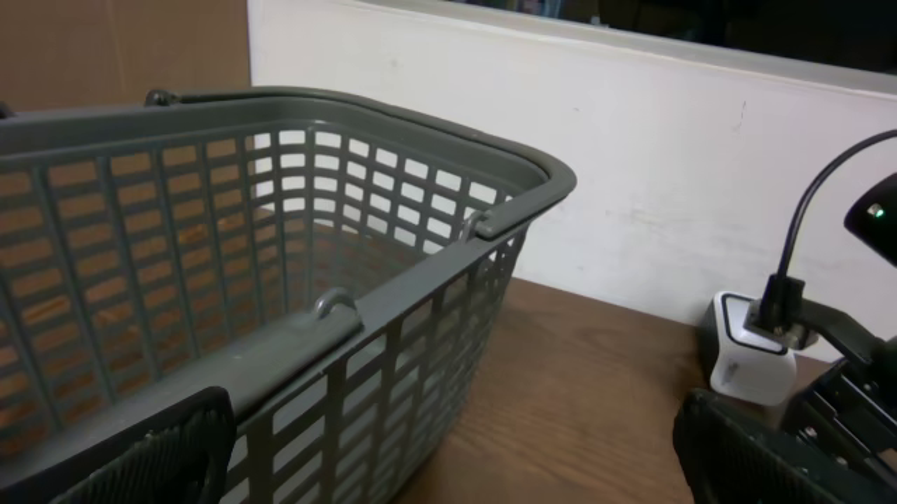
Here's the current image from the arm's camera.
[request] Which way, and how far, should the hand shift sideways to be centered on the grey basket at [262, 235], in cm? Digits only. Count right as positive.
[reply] -19.6
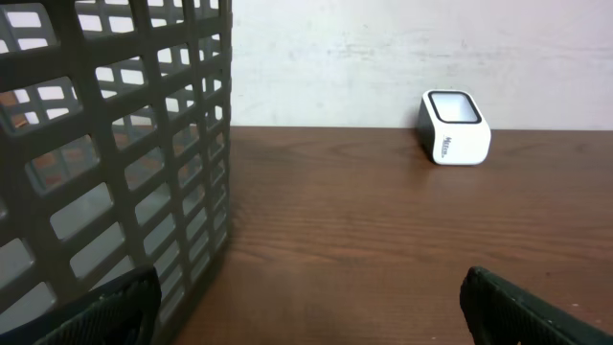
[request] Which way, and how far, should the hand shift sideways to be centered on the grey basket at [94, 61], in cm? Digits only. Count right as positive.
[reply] -7.9
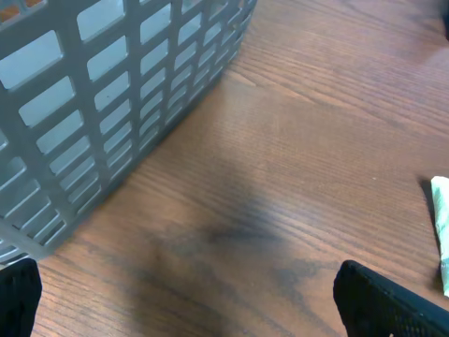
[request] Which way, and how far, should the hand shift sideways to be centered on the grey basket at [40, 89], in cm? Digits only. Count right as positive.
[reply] -5.9
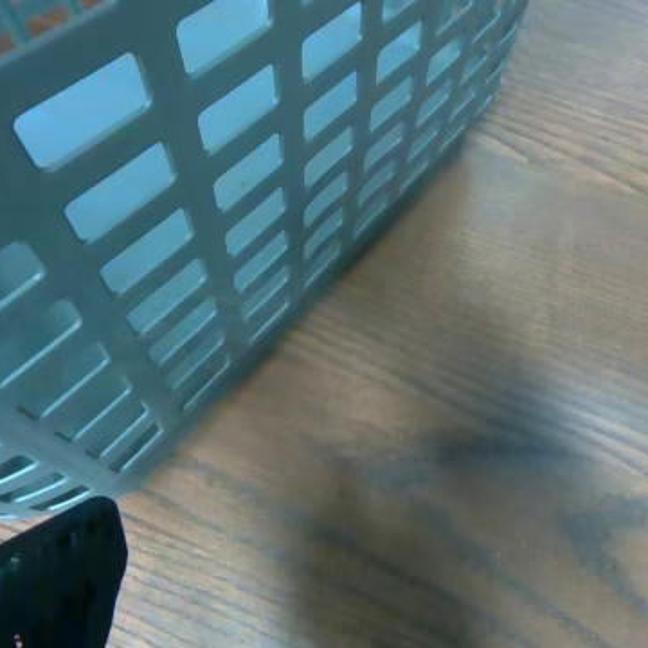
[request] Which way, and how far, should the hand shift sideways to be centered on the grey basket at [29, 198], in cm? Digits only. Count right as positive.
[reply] -6.9
